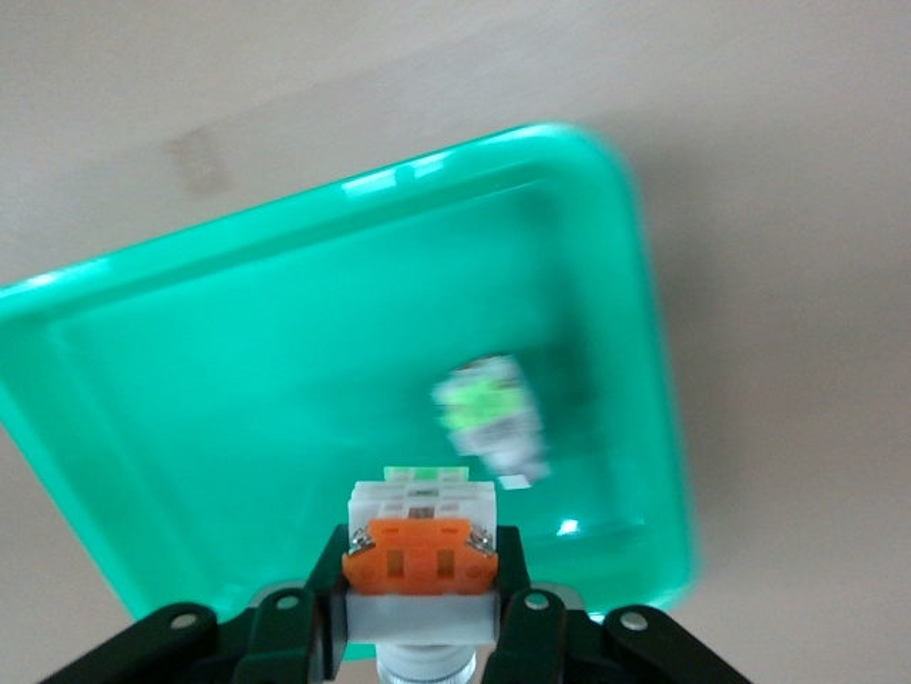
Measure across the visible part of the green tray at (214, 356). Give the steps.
Actual size ≈ 32.4 cm
Opposite edges: (31, 466), (665, 354)
Size in pixels = √((665 - 31)² + (466 - 354)²) = 644 px
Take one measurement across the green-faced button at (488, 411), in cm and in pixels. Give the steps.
Actual size ≈ 6.8 cm
Opposite edges: (467, 365), (521, 484)
Size in pixels = √((521 - 467)² + (484 - 365)²) = 131 px
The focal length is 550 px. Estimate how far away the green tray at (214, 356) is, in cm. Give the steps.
Distance = focal length × actual size / size in pixels = 550 × 32.4 / 644 = 27.7 cm
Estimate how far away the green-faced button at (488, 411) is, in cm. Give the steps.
Distance = focal length × actual size / size in pixels = 550 × 6.8 / 131 = 28.5 cm
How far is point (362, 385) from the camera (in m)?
0.290
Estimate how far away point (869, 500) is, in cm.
29.6
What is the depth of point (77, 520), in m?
0.300
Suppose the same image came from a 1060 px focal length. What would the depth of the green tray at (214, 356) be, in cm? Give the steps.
Distance = focal length × actual size / size in pixels = 1060 × 32.4 / 644 = 53.3 cm
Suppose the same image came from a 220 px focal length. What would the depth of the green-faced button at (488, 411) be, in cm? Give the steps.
Distance = focal length × actual size / size in pixels = 220 × 6.8 / 131 = 11.4 cm
